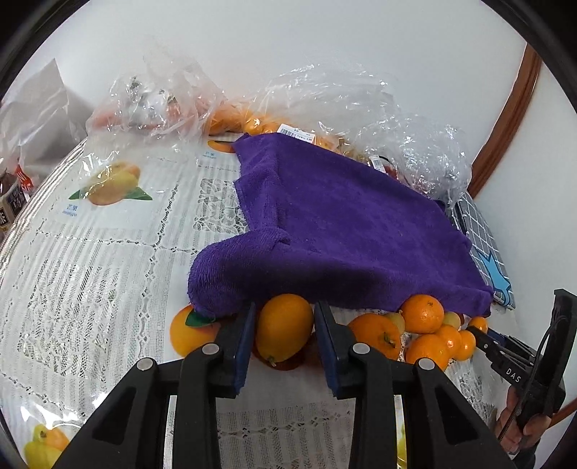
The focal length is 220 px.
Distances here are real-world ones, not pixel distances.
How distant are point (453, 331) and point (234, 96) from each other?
453 mm

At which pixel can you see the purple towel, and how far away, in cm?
(343, 231), 22.4 cm

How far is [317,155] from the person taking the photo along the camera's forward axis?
281mm

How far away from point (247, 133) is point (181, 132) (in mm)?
105

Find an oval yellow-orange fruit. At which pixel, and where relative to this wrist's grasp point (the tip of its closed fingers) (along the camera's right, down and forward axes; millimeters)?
(284, 327), offset (0, 3, -27)

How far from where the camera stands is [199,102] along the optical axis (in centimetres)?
22.6

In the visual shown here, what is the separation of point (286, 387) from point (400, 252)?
0.203m

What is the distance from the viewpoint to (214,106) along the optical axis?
25.4cm

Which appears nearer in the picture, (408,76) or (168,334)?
(168,334)

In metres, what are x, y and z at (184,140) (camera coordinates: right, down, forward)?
(-0.124, -0.132, 0.226)

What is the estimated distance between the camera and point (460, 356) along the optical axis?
0.153 meters

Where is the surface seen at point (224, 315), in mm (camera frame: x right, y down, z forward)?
(-37, 39, 124)

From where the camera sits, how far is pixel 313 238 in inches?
7.83

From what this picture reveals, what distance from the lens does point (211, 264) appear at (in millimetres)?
120

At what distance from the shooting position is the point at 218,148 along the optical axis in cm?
25.7

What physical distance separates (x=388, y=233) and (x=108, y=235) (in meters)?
0.293

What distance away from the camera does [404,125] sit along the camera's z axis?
1.138 ft

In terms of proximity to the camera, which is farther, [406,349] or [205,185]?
[205,185]

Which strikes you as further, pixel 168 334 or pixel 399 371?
pixel 168 334
